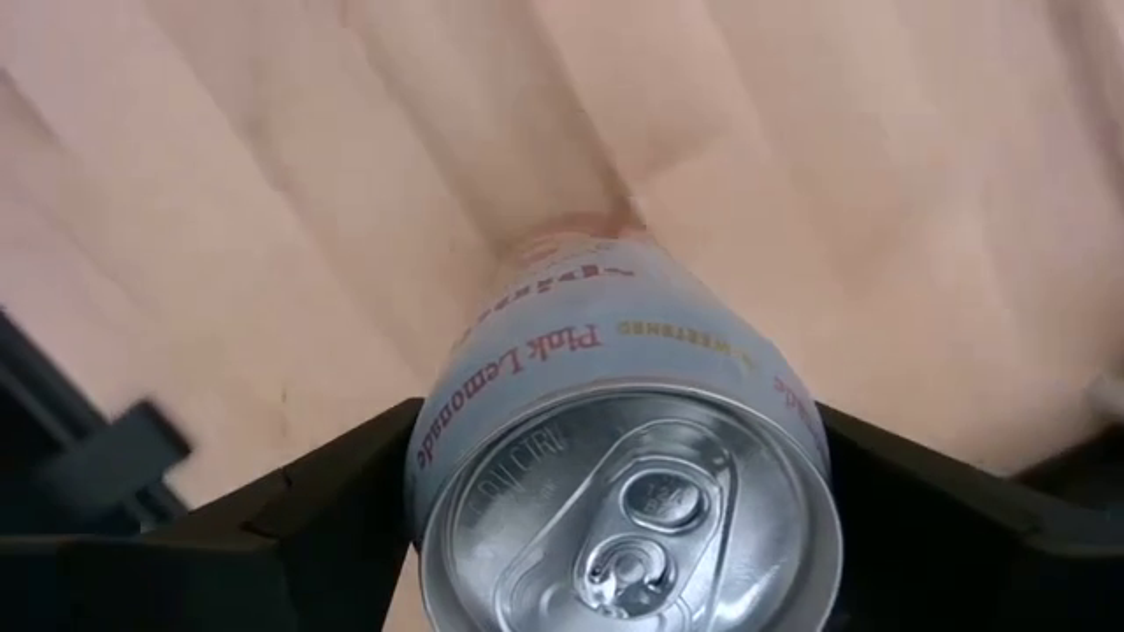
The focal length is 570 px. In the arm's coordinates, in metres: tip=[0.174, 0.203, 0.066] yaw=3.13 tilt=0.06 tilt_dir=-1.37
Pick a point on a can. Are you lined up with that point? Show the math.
Can: at (619, 478)
Spot straight below the gripper: (613, 416)
Error right in the picture ≈ -0.001 m
Error up in the picture ≈ 0.007 m (measured parallel to the ground, though from here the point appears below the landing spot)
Picture right, in the arm's axes = (cos(yaw), sin(yaw)) = (cos(3.13), sin(3.13)) = (-1.000, 0.012)
Picture up, in the arm's axes = (-sin(yaw), cos(yaw)) = (-0.012, -1.000)
Move = error right × picture right + error up × picture up = -0.001 × (-1.000, 0.012) + 0.007 × (-0.012, -1.000) = (0.001, -0.007) m
New position = tip + move = (0.174, 0.203) + (0.001, -0.007) = (0.175, 0.196) m
Distance to move = √(0.001² + (-0.007)²) = 0.007 m
Lined up (within 0.02 m)? 0.007 < 0.02, so yes
